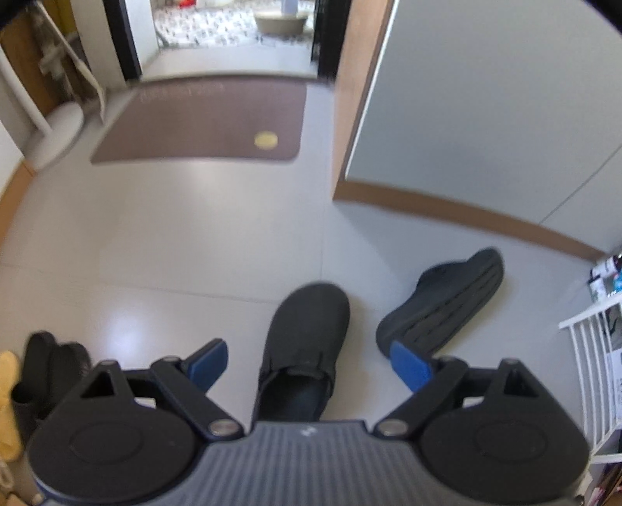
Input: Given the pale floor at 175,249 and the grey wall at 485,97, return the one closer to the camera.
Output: grey wall
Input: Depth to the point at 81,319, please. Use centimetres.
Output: 42.7
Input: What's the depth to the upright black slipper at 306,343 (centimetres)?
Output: 39.3
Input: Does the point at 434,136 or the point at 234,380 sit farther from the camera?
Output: point at 234,380
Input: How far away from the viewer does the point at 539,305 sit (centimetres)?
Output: 53.7
